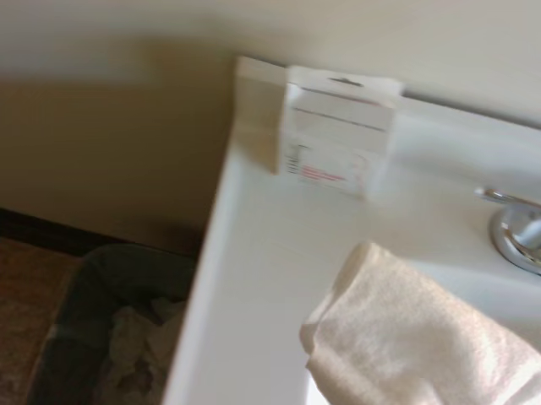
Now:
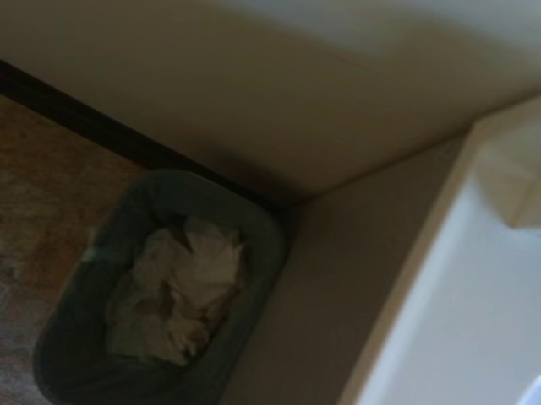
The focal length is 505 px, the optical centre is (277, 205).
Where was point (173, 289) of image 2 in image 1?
[147, 361]
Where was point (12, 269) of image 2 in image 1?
[11, 383]
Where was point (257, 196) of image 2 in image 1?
hidden
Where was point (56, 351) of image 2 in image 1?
out of view
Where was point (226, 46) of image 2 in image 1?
[89, 115]
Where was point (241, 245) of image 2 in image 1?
hidden
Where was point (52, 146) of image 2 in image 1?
[33, 265]
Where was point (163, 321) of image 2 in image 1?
[143, 395]
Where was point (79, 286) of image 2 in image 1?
[47, 364]
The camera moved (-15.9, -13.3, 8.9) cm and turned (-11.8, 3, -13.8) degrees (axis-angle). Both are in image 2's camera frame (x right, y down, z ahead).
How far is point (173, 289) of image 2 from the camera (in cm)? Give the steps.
Same point in image 1: (147, 361)
Lens distortion: small
Without the rotation = (147, 361) rotated by (11.8, -3, 13.8) degrees = (103, 218)
Disparity in y = 218 − 289 = -71 px
Pixels from centre = 218 − 205 = 13 px
Depth = (focal length × move down − pixels from centre × move ahead) / disparity = (505 × (-13.3) − 13 × 8.9) / (-71) = (-6716.5 − 115.7) / (-71) = -6832.2 / (-71) = 96.2 cm
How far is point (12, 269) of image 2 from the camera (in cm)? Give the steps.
Same point in image 1: (11, 383)
Lens distortion: small
Without the rotation = (11, 383) rotated by (11.8, -3, 13.8) degrees = (-36, 207)
Disparity in y = 207 − 269 = -62 px
Pixels from centre = 207 − 205 = 2 px
Depth = (focal length × move down − pixels from centre × move ahead) / disparity = (505 × (-13.3) − 2 × 8.9) / (-62) = (-6716.5 − 17.8) / (-62) = -6734.3 / (-62) = 108.6 cm
